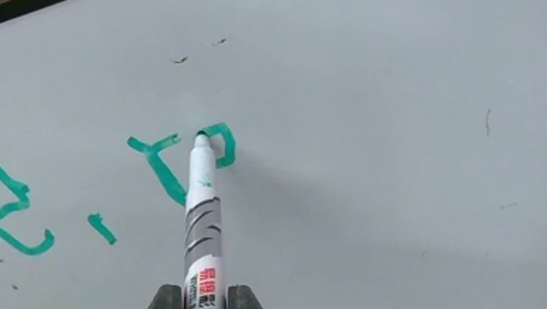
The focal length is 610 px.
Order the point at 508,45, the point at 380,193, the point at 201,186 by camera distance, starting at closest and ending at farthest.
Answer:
the point at 201,186
the point at 508,45
the point at 380,193

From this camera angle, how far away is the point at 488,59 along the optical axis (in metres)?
0.195

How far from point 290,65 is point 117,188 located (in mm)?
69

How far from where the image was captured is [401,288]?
23.7 cm

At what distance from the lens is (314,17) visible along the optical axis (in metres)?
0.182

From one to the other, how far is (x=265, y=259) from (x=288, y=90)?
2.58 inches

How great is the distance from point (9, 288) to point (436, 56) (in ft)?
0.551

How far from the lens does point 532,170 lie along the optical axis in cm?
21.6

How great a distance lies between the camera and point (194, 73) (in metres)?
0.185

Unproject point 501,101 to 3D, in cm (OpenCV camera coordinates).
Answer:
(7.1, -1.6, 20.3)

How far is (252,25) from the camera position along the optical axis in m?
0.181

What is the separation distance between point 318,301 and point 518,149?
89 millimetres

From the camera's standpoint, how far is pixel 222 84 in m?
0.188

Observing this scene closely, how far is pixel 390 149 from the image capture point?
20.6 cm

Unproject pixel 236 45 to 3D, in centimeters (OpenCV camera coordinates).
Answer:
(-1.1, -3.1, 18.3)

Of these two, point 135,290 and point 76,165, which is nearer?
point 76,165

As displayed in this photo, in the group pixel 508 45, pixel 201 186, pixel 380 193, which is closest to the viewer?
pixel 201 186

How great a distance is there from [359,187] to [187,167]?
59mm

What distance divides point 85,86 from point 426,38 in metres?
0.102

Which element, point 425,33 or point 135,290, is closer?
point 425,33

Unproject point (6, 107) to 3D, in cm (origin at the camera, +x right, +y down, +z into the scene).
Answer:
(-8.2, -1.5, 18.2)

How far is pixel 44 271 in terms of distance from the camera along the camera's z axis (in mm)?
214
